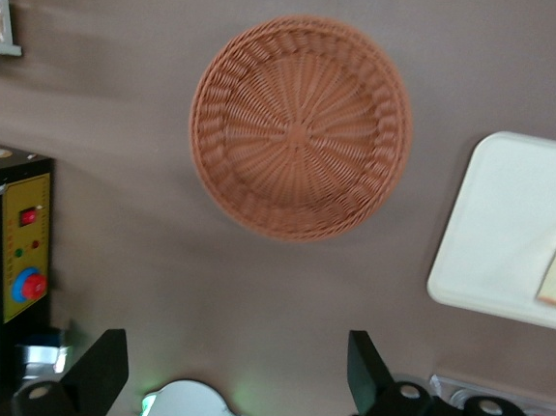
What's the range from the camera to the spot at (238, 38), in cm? Close to 47.0 cm.
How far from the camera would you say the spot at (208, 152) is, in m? That's 0.537 m.
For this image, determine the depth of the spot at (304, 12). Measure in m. It's about 0.509 m away.
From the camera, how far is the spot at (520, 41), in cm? The spot at (520, 41) sits about 49.4 cm away.
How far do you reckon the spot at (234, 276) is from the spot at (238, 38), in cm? The distance is about 36.6 cm.
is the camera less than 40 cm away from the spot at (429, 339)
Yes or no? no
